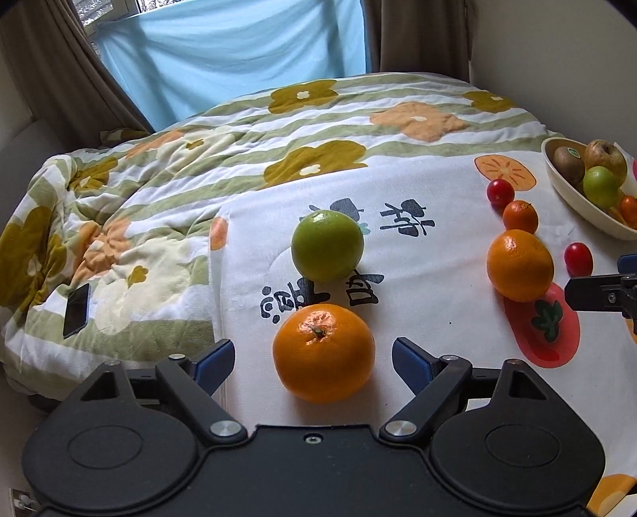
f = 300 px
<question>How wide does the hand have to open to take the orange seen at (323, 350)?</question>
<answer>59 mm</answer>
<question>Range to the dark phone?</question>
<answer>493 mm</answer>
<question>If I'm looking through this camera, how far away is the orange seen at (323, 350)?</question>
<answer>153 mm</answer>
